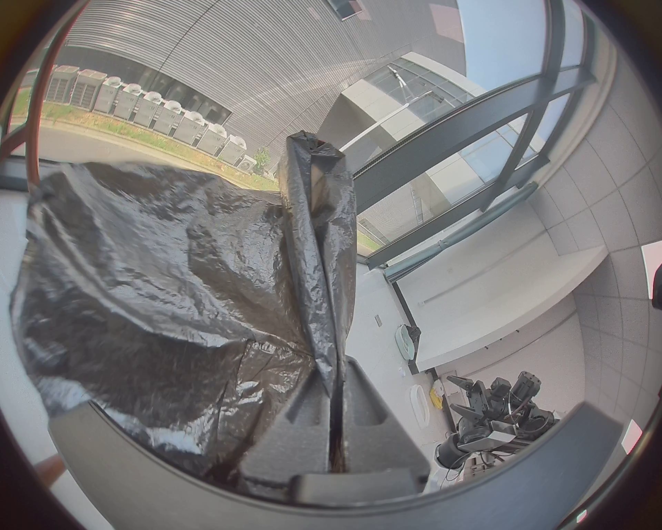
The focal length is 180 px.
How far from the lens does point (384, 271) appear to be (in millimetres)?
2883

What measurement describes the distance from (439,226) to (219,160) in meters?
2.132

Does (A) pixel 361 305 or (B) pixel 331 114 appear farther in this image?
(A) pixel 361 305

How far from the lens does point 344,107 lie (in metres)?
0.499

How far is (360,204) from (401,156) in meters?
0.302

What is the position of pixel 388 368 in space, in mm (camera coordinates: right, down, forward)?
(482, 869, 1353)

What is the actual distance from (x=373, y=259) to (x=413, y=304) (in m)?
1.204

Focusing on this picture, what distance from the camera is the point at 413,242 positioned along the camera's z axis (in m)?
2.061

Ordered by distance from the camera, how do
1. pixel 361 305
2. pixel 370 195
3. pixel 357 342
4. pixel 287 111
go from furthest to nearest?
pixel 361 305, pixel 357 342, pixel 370 195, pixel 287 111

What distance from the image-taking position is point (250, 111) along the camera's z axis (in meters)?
0.402

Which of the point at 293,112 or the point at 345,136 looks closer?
the point at 293,112

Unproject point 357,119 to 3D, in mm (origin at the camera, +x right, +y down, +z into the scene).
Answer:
(100, -550, 559)

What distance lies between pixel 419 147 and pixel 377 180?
0.254m

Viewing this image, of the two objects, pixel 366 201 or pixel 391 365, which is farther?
pixel 391 365

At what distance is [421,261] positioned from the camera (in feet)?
8.611

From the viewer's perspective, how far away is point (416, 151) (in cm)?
68.8

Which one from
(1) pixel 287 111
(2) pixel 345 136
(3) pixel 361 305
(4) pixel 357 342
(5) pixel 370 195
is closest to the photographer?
(1) pixel 287 111

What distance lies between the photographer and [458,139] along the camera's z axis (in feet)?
1.915

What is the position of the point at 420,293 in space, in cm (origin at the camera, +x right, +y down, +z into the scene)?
(147.3, 46.6, 277.0)

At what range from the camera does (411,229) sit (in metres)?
2.048

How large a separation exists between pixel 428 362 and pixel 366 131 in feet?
7.517

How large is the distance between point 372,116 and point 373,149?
0.175m

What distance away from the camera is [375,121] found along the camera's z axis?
59.0cm
